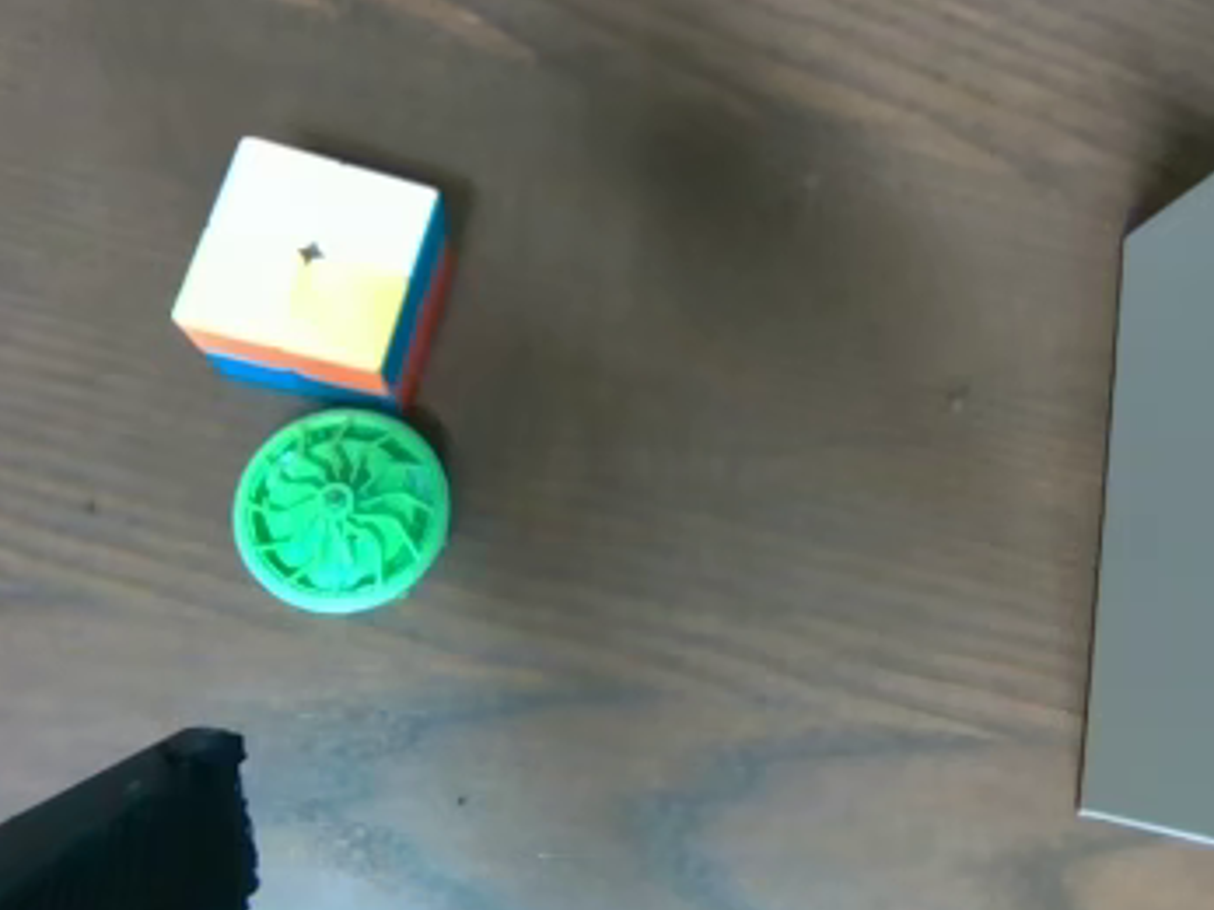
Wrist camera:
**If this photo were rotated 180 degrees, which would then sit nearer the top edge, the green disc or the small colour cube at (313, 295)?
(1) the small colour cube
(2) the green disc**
2

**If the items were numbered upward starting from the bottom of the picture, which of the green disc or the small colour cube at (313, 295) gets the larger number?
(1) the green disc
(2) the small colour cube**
2

